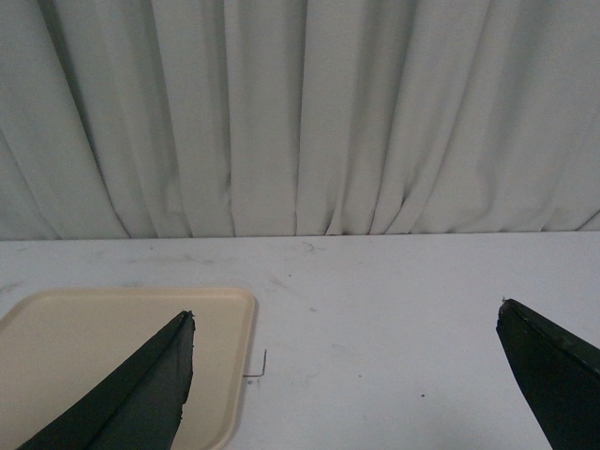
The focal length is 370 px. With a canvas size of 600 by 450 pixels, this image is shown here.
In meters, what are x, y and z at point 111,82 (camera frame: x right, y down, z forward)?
(-0.240, -0.187, 0.469)

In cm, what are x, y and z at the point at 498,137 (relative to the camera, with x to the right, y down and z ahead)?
(28.6, -13.4, 53.6)

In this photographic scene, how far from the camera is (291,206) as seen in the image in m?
0.582

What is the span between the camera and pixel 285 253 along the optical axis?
1.922 feet

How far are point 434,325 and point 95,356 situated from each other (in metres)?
0.397

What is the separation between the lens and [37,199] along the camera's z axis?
0.558 m

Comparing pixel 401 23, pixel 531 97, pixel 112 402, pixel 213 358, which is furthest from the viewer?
pixel 531 97

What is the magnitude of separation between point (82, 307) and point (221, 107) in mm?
317

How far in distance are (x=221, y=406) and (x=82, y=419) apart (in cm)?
33.0

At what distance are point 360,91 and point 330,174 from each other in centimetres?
12.2

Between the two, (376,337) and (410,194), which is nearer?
(376,337)

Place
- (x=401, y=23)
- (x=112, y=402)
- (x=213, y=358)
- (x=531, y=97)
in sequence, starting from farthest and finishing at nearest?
(x=531, y=97)
(x=401, y=23)
(x=213, y=358)
(x=112, y=402)

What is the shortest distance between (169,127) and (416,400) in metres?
0.445

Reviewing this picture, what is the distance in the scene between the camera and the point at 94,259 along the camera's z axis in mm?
572

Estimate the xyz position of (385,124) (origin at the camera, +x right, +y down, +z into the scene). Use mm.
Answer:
(119, -147, 518)

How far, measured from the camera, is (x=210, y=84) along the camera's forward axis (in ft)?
1.510

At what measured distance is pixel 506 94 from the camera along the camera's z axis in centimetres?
50.3

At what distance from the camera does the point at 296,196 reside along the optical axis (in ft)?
1.871

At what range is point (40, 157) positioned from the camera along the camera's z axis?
515 mm

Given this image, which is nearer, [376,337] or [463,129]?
[376,337]

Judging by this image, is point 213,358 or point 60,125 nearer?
point 213,358

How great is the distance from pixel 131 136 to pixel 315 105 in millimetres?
246

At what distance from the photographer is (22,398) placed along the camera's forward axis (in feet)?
1.206
